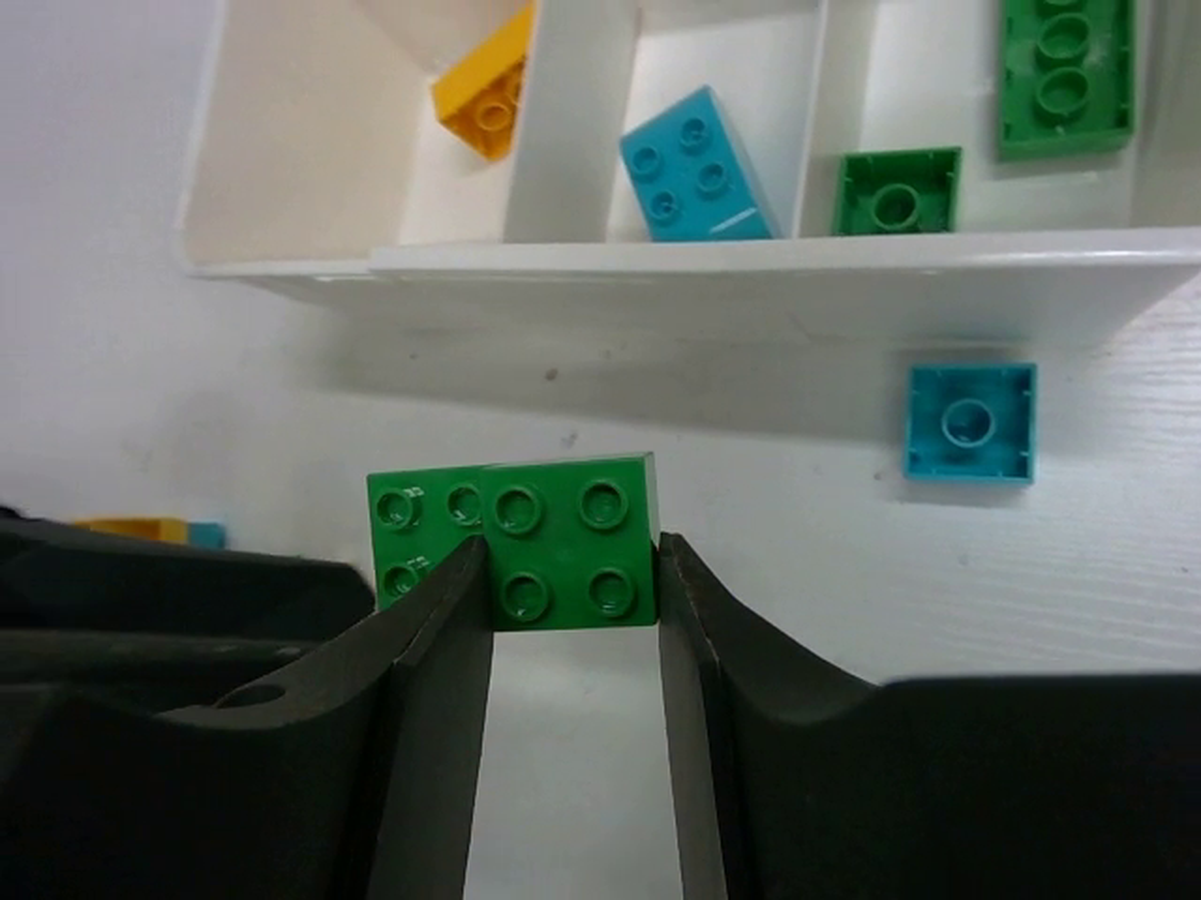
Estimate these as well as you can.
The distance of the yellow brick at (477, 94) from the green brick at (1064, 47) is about 18.9 cm.
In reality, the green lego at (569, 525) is 3.1 cm wide.
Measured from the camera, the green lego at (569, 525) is 13.6 cm away.
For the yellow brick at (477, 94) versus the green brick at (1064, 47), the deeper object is the yellow brick.
